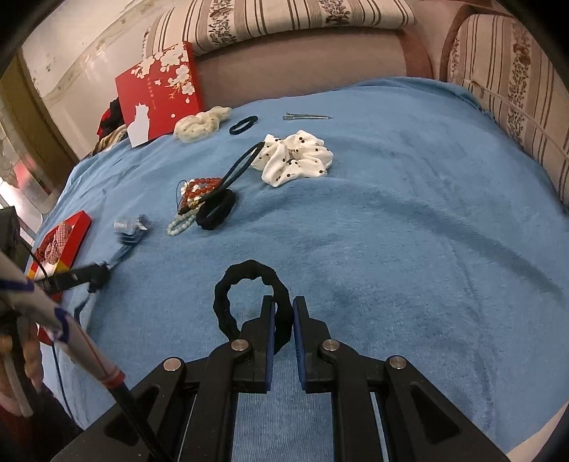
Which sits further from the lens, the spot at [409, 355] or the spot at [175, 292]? The spot at [175, 292]
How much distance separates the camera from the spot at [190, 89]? Around 0.389 m
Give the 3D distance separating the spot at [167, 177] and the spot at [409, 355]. Around 0.379 m
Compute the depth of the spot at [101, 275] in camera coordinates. Around 0.201 m
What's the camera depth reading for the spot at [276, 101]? Around 0.430 m
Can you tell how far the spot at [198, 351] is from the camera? Around 0.148 m
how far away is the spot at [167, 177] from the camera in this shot Around 0.308 m
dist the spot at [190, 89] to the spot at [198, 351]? Around 0.535 m
